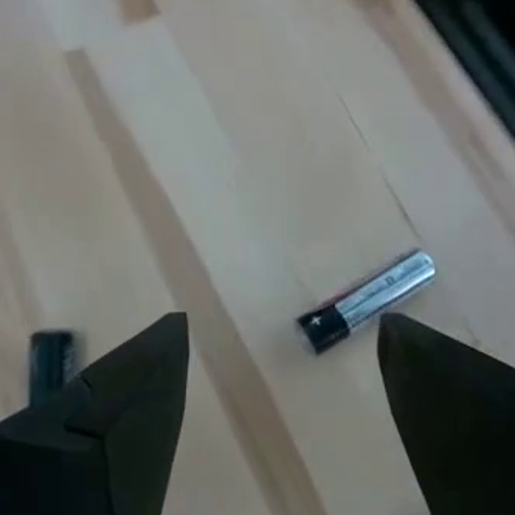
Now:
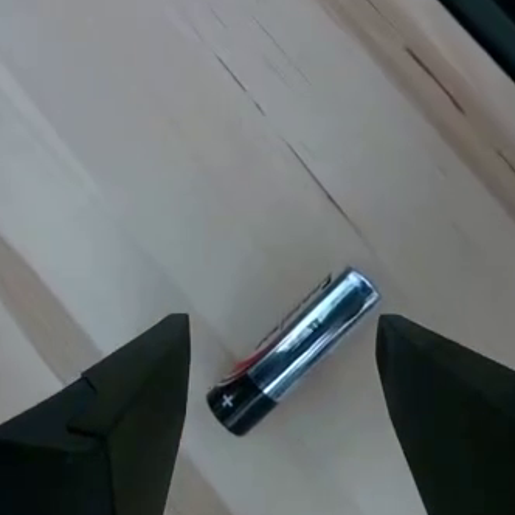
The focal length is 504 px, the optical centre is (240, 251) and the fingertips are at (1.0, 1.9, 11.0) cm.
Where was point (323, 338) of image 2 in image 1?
[395, 290]
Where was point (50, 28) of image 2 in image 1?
[233, 58]
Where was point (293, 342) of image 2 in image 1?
[373, 288]
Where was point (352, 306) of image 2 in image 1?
[418, 273]
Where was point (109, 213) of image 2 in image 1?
[246, 182]
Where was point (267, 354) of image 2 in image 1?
[352, 294]
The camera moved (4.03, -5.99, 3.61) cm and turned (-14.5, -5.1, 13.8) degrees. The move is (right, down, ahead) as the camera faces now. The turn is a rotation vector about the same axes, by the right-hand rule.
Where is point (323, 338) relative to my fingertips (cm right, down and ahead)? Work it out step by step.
Match in image 1: (395, 290)
Lens distortion: small
Corrected for the turn = (395, 290) rotated by (14.5, 5.1, -13.8) degrees = (439, 115)
Disparity in y = 115 − 338 = -223 px
Pixels from centre = 115 − 251 = -136 px
Depth = (focal length × move down − pixels from centre × move ahead) ÷ disparity = (504 × (-5.99) − (-136) × 3.61) ÷ (-223) = (-3018.96 − (-490.96)) ÷ (-223) = -2528 ÷ (-223) = 11.3 cm
Right of the camera = (x − centre x) × depth ÷ focal length = (323 − 240) × 11.3 ÷ 504 = 1.9 cm
Down from the camera = (y − centre y) × depth ÷ focal length = (338 − 251) × 11.3 ÷ 504 = 2.0 cm
From the fingertips = (right, down, depth) − fingertips = (1.9, 2.0, 11.3) − (1.0, 1.9, 11.0) = (0.9, 0.1, 0.3) cm
Between the fingers? yes
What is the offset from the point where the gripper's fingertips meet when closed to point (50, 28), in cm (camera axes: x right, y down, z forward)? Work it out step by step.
Match in image 1: (233, 58)
Lens distortion: small
Corrected for the turn = (233, 58) rotated by (14.5, 5.1, -13.8) degrees = (211, -103)
Disparity in x = 211 − 50 = 161 px
Pixels from centre = 211 − 240 = -29 px
Depth = (focal length × move right − pixels from centre × move ahead) ÷ disparity = (504 × 4.03 − (-29) × 3.61) ÷ 161 = (2031.12 − (-104.69)) ÷ 161 = 2135.81 ÷ 161 = 13.3 cm
Right of the camera = (x − centre x) × depth ÷ focal length = (50 − 240) × 13.3 ÷ 504 = -5.0 cm
Down from the camera = (y − centre y) × depth ÷ focal length = (28 − 251) × 13.3 ÷ 504 = -5.9 cm
From the fingertips = (right, down, depth) − fingertips = (-5.0, -5.9, 13.3) − (1.0, 1.9, 11.0) = (-6.0, -7.8, 2.3) cm
Between the fingers? no
